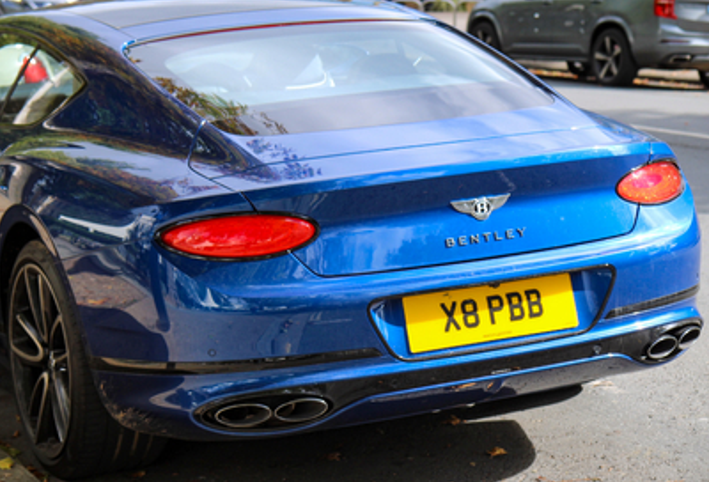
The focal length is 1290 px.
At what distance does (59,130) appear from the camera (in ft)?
13.8

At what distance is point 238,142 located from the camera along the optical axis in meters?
3.66

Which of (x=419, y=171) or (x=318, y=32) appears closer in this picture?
(x=419, y=171)

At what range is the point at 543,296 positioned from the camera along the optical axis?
12.1 feet

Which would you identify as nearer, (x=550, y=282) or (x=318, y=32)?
(x=550, y=282)

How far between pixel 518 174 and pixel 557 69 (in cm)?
1824

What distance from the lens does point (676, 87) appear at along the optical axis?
18.2 m

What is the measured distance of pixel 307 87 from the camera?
4.20m

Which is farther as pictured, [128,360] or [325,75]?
[325,75]

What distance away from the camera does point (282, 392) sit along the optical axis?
136 inches

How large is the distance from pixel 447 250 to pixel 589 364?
1.99ft

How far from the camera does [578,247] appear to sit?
12.3 feet

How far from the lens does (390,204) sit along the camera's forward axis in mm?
3479

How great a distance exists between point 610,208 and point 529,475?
90 cm

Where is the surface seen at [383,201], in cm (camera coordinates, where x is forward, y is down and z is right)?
(347, -11, 8)

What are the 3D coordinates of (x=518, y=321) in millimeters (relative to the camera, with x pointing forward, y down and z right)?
(3637, 225, 457)

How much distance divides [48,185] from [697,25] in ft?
48.0

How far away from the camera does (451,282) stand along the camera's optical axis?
3.51 metres

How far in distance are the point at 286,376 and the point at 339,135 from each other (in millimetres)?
757

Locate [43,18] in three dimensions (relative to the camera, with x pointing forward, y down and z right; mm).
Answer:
(4768, -839, -1172)

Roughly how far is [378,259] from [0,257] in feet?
5.00
